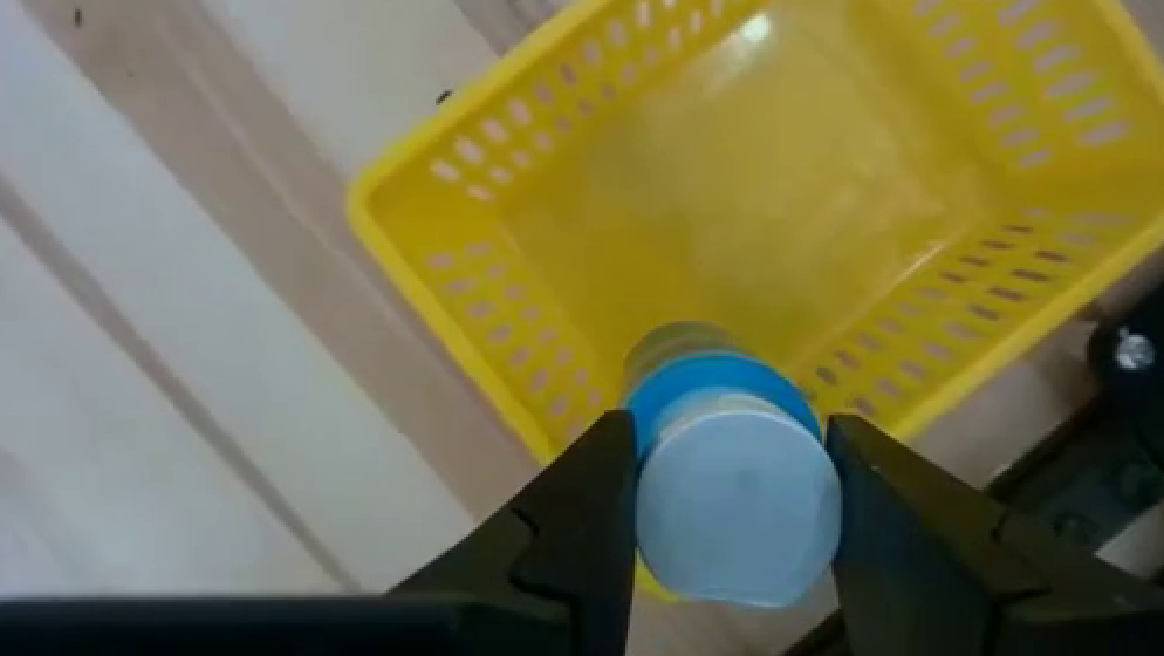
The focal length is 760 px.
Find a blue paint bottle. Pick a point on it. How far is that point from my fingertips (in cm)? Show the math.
Where the fingertips would meet: at (733, 444), depth ≈ 10.9 cm
Blue paint bottle: at (717, 399), depth ≈ 9.9 cm
Forward = object depth - fingertip depth = 9.9 - 10.9 = -1.0 cm
Right of the fingertips ≈ -0.3 cm
Down from the fingertips ≈ -0.8 cm
Total distance = √(forward² + right² + down²) = √((-1.0)² + (-0.3)² + (-0.8)²) = 1.3 cm
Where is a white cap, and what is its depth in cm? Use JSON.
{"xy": [729, 504], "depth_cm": 9.2}
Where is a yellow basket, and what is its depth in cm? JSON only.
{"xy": [802, 148], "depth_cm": 21.1}
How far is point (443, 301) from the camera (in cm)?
15.1
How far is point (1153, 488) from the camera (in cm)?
19.8
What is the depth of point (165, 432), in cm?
21.3
